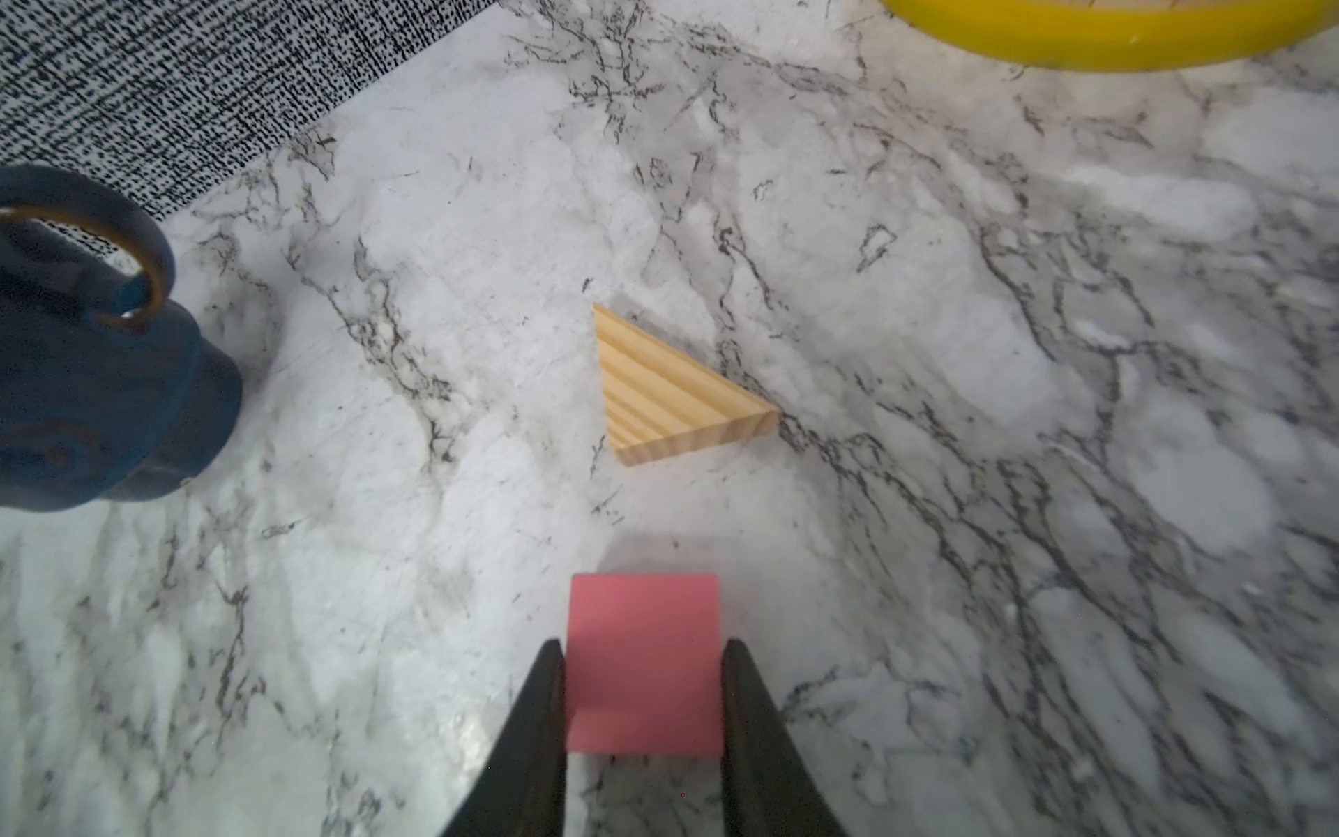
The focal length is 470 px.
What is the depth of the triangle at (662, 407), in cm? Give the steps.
Actual size ≈ 2.9 cm
Edge pixels: (629, 466), (690, 358)
Size in pixels = √((690 − 629)² + (466 − 358)²) = 124 px
Distance from the camera = focal length × actual size ÷ size in pixels = 470 × 2.9 ÷ 124 = 11.0 cm
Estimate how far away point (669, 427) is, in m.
0.108
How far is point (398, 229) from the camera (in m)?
0.173
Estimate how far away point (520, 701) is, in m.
0.076
